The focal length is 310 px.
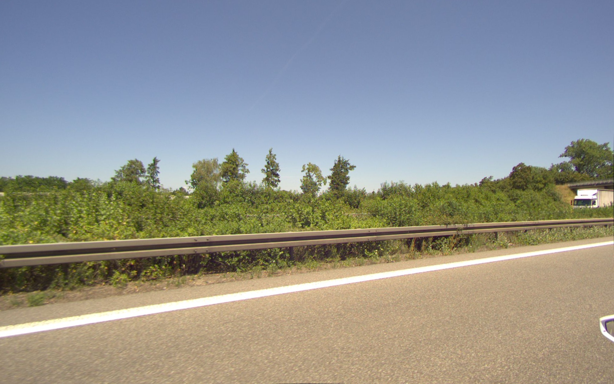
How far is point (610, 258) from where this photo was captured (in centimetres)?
807

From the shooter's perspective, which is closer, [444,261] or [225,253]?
[225,253]

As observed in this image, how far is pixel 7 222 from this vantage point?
17.9 feet

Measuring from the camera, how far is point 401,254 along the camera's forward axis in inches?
312

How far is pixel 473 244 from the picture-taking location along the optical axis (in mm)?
9196

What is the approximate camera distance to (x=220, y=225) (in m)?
6.44

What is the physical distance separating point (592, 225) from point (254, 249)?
15583mm

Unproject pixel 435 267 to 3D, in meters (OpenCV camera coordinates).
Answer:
(2.64, 1.47, 6.59)

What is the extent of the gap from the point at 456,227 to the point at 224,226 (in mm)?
6881

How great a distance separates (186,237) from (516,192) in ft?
233

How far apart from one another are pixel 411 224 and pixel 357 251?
1.73 meters

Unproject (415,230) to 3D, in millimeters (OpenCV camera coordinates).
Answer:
(2864, 938, 8521)

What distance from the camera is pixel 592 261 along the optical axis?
24.3ft

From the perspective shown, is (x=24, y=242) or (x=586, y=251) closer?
(x=24, y=242)

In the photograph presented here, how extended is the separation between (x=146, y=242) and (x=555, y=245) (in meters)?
11.2

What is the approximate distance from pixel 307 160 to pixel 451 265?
186ft

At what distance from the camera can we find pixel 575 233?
42.1 ft

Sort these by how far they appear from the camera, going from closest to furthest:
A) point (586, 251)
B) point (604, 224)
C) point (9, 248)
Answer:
point (9, 248) < point (586, 251) < point (604, 224)

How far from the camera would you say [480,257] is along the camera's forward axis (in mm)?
7757

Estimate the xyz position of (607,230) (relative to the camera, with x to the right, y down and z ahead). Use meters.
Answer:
(13.62, 1.57, 14.38)

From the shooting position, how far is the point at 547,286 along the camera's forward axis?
5.36m

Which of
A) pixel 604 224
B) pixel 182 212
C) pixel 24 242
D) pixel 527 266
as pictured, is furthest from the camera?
pixel 604 224

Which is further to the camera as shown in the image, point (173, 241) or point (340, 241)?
point (340, 241)
